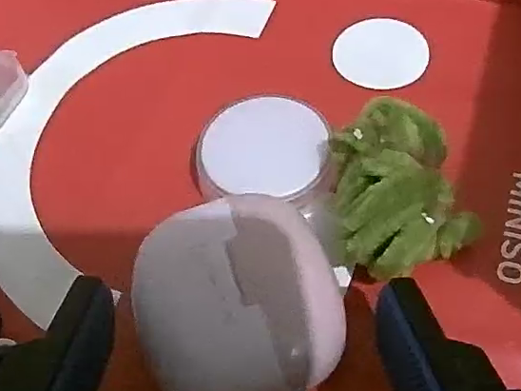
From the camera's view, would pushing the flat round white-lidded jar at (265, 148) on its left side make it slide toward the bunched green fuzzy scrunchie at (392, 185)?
yes
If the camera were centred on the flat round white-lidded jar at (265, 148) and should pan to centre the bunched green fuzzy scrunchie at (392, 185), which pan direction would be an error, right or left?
left
